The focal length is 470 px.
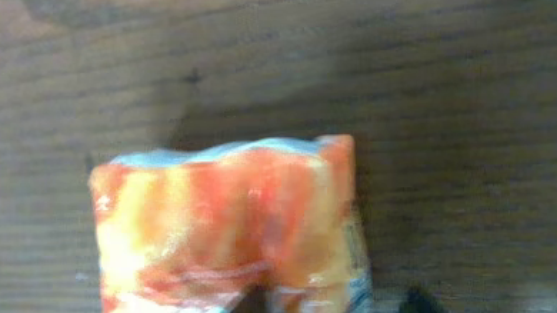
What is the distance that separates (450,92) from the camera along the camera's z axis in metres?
0.097

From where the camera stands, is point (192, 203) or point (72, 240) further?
point (72, 240)

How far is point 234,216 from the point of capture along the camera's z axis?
9.7cm

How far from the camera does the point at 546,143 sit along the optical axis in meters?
0.092

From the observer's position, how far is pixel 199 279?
100 millimetres

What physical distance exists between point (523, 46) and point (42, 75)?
12.2 cm

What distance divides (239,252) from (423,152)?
45 mm

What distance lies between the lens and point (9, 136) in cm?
13.8

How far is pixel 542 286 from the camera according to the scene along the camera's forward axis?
9.4 centimetres

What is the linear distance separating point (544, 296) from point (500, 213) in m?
0.020

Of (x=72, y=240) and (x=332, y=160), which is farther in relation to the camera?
(x=72, y=240)

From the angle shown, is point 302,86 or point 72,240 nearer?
point 302,86

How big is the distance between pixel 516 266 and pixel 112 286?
89 mm

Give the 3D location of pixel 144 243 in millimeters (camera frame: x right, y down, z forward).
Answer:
(-28, 19, 104)

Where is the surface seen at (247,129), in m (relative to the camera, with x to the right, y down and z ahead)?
(-0.007, -0.007, 0.114)

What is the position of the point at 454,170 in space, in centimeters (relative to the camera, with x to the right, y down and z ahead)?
(3.9, 0.3, 9.9)

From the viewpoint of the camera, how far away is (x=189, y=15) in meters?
0.116

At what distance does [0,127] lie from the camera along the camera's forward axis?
0.456 feet

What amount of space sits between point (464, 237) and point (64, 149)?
0.106 metres

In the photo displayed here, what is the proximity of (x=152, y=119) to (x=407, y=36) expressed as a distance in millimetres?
67

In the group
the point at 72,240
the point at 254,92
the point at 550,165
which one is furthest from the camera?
the point at 72,240

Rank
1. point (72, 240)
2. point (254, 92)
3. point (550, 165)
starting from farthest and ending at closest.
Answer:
point (72, 240)
point (254, 92)
point (550, 165)

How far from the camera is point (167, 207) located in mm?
102
